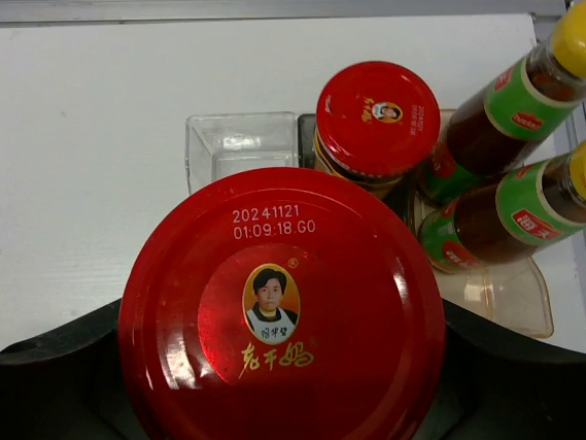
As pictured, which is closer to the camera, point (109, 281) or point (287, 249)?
point (287, 249)

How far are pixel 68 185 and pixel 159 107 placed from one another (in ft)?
0.34

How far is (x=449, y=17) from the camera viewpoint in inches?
15.14

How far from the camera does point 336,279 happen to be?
80 millimetres

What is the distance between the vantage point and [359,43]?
37.6 cm

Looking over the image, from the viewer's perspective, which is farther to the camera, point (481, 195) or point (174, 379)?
point (481, 195)

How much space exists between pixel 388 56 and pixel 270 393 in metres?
0.36

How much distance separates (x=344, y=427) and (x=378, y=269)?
3.0 centimetres

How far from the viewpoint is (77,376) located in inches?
2.69

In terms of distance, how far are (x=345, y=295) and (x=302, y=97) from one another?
1.018 ft

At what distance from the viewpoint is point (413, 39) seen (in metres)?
0.38

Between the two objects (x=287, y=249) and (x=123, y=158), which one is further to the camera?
(x=123, y=158)

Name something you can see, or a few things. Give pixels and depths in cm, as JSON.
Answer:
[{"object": "squat red-lidded jar", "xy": [281, 320], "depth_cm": 7.8}]

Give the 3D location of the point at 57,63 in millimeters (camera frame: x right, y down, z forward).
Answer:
(-220, -146, 367)

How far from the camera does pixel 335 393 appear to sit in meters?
0.07

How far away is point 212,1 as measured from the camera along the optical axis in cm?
39.7

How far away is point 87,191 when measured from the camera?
34.2 cm

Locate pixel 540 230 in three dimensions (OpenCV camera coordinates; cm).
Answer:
(11.7, 0.5, 19.3)
